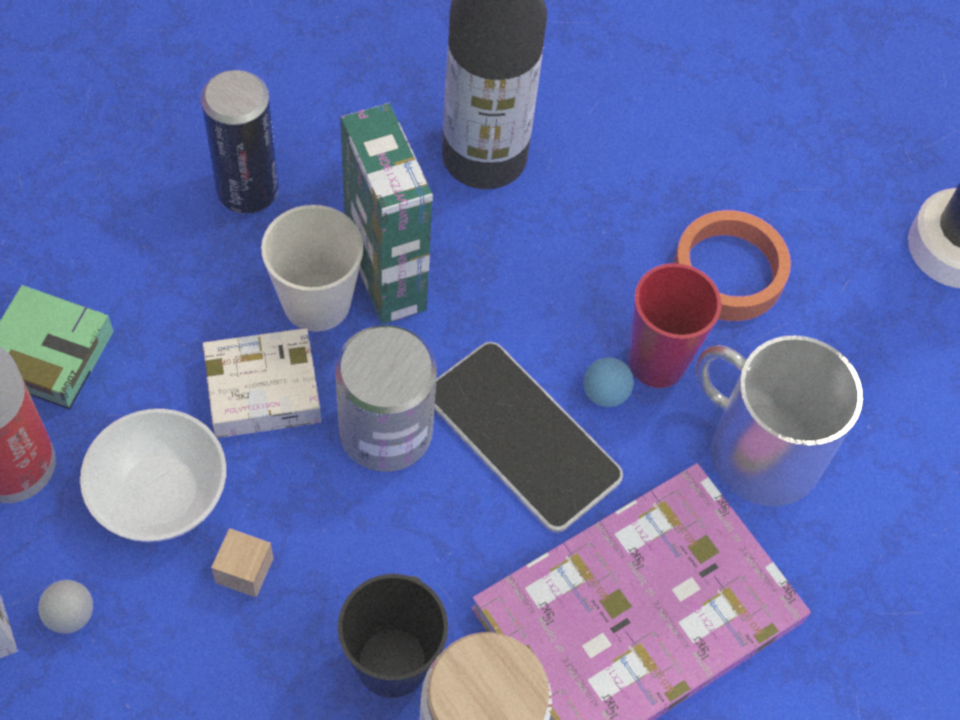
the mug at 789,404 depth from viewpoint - 1.227m
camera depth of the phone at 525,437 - 1.207m
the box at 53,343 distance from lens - 1.200m
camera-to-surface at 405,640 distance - 1.127m
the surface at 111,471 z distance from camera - 1.170m
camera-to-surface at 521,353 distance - 1.252m
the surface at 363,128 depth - 1.141m
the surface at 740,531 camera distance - 1.162m
